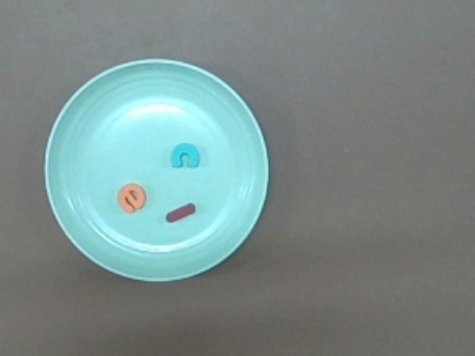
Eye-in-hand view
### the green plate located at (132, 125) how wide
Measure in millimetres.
195 mm or so.

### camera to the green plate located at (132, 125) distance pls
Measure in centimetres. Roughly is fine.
I'd estimate 57 cm.

